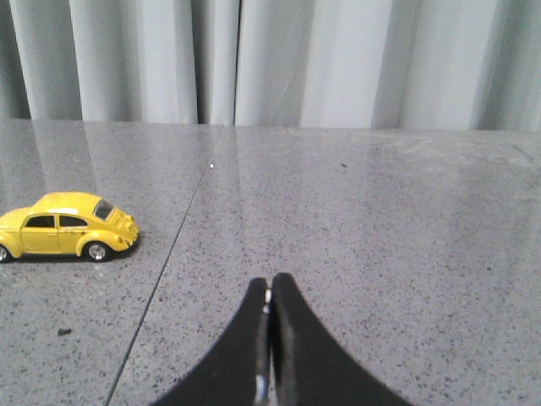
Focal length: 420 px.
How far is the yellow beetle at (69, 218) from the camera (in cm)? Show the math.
True size ~ 4.7 cm
Edges: (69, 192), (69, 254)
Apparent size = 254 - 192 = 62 px
Distance = focal length * true size / apparent size = 420 * 4.7 / 62 = 31.8 cm
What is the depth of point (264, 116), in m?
0.692
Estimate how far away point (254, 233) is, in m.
0.351
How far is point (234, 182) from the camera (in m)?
0.459
